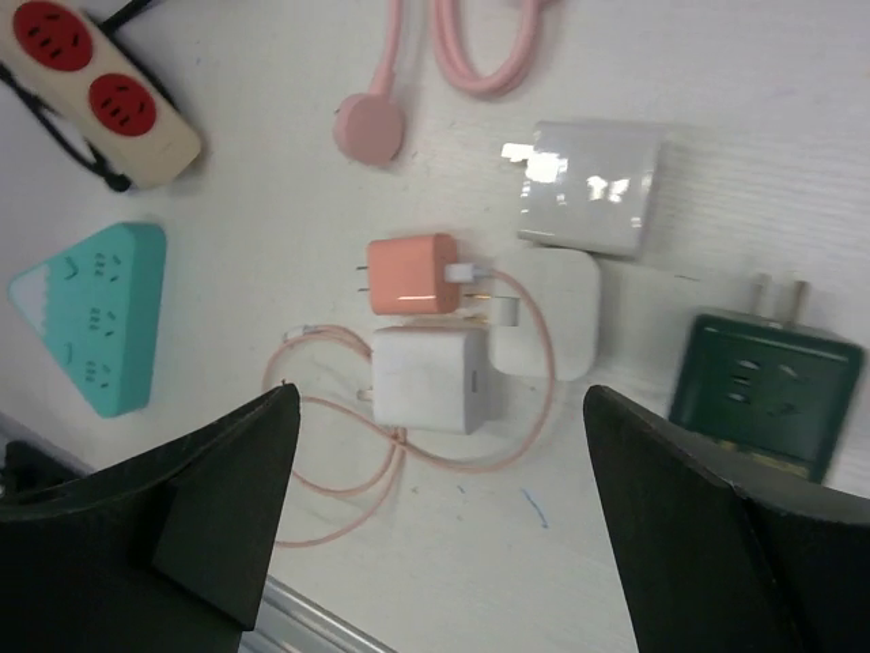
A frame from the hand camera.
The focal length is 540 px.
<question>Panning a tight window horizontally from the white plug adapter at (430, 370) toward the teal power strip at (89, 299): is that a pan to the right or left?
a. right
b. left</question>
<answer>b</answer>
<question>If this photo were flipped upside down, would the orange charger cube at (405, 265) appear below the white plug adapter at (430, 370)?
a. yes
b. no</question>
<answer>a</answer>
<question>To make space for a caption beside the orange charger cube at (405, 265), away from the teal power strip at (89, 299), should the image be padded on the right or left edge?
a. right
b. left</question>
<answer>a</answer>
